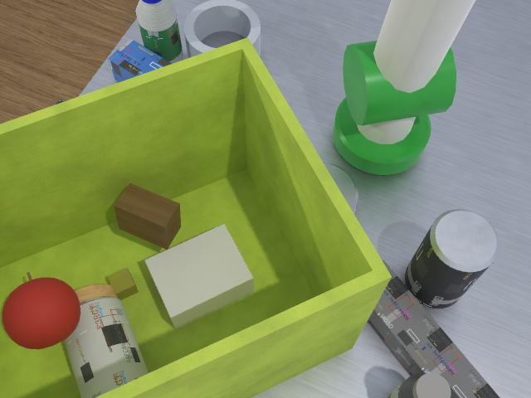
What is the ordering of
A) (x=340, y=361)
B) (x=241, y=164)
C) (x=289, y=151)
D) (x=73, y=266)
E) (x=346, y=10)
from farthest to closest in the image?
(x=346, y=10) > (x=241, y=164) > (x=73, y=266) > (x=340, y=361) > (x=289, y=151)

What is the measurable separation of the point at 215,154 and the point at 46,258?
0.744 feet

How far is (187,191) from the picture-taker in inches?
28.35

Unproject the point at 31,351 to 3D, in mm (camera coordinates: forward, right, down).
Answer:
(633, -249, 163)

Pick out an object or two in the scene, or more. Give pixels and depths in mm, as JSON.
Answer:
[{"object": "can", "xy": [451, 258], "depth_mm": 558}]

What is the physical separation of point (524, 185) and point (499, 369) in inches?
9.23

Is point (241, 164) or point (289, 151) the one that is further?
point (241, 164)

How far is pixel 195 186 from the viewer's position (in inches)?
28.27

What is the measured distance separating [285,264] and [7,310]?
29.5 centimetres

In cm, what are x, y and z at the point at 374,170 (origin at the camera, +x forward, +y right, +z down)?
(72.8, 13.3, -3.5)

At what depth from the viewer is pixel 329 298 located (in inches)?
17.21

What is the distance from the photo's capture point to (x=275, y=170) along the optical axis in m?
0.610

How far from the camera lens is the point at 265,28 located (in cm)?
85.2

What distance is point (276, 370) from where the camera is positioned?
552 mm

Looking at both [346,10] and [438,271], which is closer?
[438,271]

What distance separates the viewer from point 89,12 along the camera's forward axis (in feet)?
6.897

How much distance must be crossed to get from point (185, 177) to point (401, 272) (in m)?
0.271

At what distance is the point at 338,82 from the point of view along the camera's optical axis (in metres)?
0.808
